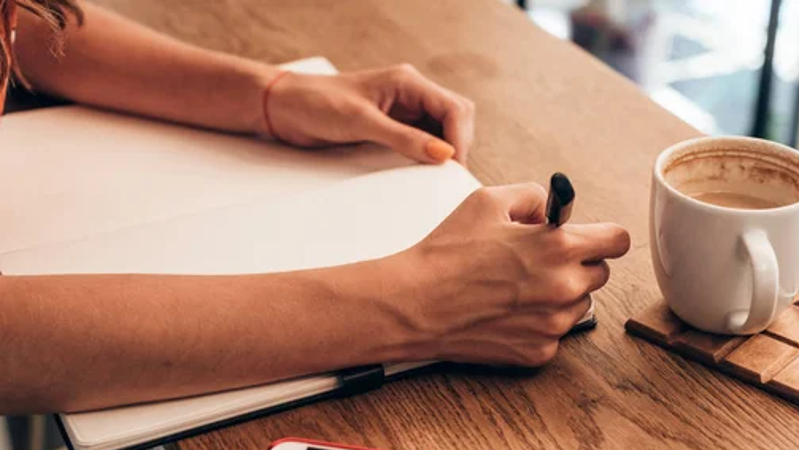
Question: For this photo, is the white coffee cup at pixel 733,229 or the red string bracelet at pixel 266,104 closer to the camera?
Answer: The white coffee cup is closest.

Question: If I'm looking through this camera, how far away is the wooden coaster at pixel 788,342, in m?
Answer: Somewhere near 0.691m.

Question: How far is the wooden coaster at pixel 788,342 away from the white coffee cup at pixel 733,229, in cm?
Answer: About 7.2cm, straight-line.

